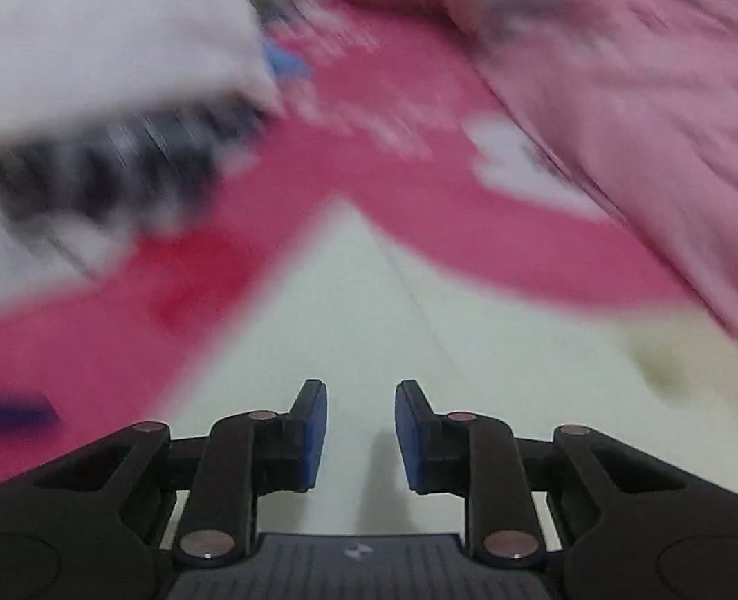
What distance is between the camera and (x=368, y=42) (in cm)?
67.0

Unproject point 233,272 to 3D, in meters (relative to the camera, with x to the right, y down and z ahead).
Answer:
(-0.083, -0.017, 0.309)

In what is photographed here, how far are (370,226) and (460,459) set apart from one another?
259mm

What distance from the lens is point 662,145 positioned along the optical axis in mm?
345

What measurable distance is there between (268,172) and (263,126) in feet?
0.199

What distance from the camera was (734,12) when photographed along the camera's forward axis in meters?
0.368

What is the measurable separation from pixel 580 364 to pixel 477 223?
141mm

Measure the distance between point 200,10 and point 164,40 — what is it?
6.0 cm

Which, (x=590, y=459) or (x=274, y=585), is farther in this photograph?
(x=590, y=459)

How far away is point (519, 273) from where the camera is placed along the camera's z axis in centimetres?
31.2

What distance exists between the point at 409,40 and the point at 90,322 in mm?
612

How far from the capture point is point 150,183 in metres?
0.311

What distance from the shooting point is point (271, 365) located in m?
0.221

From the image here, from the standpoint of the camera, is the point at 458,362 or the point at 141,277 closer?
the point at 458,362

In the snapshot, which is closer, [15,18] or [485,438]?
[485,438]

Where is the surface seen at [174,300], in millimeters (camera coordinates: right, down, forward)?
(-114, 1, 289)

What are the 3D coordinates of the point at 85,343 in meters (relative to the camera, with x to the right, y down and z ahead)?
(-0.157, 0.026, 0.256)

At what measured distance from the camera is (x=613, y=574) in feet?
0.163

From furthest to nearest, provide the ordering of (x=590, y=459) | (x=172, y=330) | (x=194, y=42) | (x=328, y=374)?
(x=194, y=42) → (x=172, y=330) → (x=328, y=374) → (x=590, y=459)

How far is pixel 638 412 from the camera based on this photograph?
22.3 centimetres

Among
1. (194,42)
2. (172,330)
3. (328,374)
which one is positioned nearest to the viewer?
(328,374)

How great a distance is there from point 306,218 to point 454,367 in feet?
0.548

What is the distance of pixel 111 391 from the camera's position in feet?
0.772
